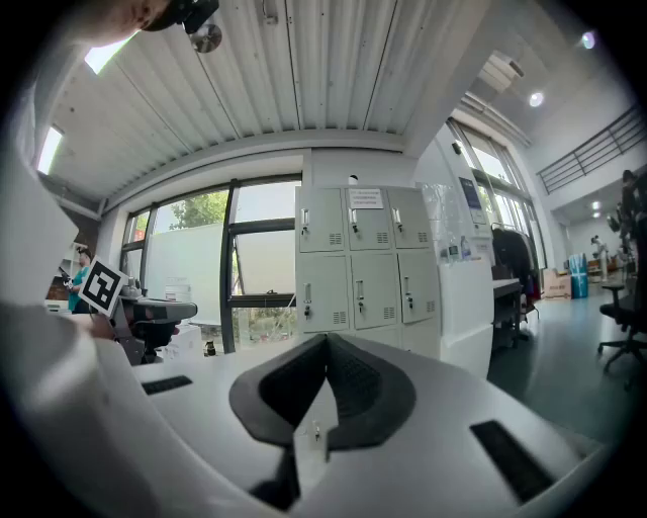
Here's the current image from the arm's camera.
### Tell me the distance from the viewpoint to the point at (205, 252). Roughly is fine.
1.6 m

### What's the depth of the point at (406, 266) in this frame? Roughly is fine.
0.9 m

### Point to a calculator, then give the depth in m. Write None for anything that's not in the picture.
None

### Locate any lockers with one point. Write None for anything that's not in the picture.
(366, 272)

